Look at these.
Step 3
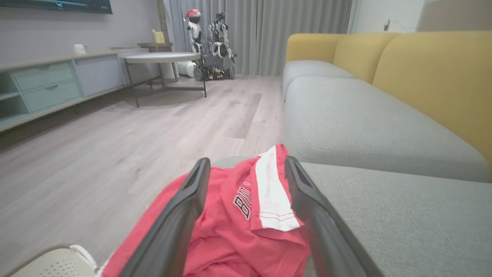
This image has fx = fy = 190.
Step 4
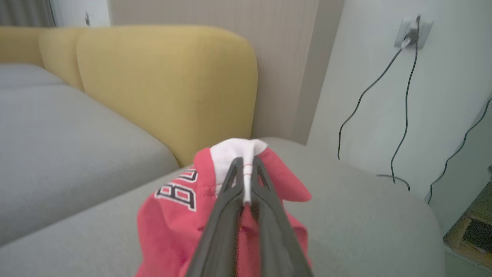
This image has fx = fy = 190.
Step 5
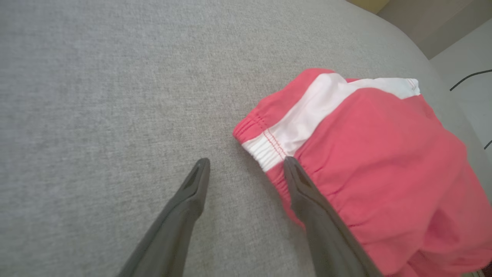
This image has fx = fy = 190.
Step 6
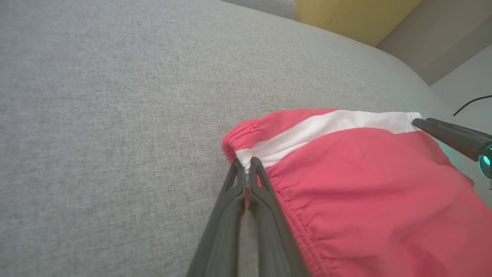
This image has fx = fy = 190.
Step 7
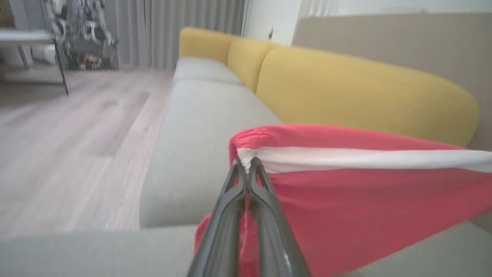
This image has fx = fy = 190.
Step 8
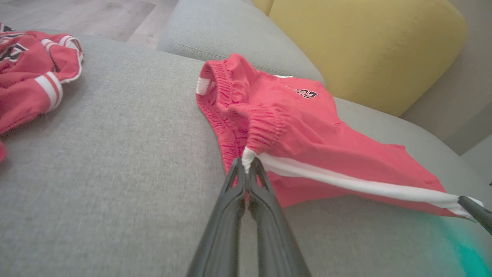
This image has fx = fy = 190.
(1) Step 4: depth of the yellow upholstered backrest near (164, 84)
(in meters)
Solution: It's 0.57 meters away.
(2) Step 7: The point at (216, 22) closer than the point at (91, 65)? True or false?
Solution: False
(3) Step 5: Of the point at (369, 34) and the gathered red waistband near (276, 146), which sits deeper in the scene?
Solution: It would be the point at (369, 34).
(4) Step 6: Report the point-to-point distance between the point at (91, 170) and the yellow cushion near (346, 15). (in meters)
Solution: Roughly 0.65 meters.
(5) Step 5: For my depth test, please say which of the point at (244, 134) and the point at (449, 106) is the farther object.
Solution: That would be the point at (449, 106).
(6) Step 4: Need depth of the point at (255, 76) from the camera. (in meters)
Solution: 0.68 meters, roughly.
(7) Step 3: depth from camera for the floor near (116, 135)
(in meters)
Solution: Maybe 1.35 meters.
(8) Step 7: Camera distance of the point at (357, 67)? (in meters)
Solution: The depth is 0.64 meters.
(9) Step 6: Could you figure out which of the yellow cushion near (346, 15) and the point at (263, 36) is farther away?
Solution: The yellow cushion near (346, 15) sits farther back.
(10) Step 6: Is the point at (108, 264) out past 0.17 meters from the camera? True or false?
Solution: False
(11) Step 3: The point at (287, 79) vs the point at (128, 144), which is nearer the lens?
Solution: The point at (128, 144) is nearer.
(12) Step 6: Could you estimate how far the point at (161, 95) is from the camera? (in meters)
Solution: Around 0.13 meters.
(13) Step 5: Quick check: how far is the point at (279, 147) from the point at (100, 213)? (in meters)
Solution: ~0.09 meters
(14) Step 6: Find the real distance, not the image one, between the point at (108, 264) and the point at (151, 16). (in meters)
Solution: Estimated: 0.20 meters.
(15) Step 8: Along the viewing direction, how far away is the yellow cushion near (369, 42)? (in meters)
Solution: Depth: 0.58 meters.
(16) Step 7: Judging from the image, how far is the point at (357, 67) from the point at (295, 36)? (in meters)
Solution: 1.12 meters
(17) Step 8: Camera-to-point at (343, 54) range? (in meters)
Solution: Looks like 0.67 meters.
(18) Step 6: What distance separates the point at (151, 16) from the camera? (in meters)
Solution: Around 0.18 meters.
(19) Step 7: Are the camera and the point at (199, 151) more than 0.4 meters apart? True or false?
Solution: True
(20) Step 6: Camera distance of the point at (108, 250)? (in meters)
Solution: 0.09 meters, roughly.
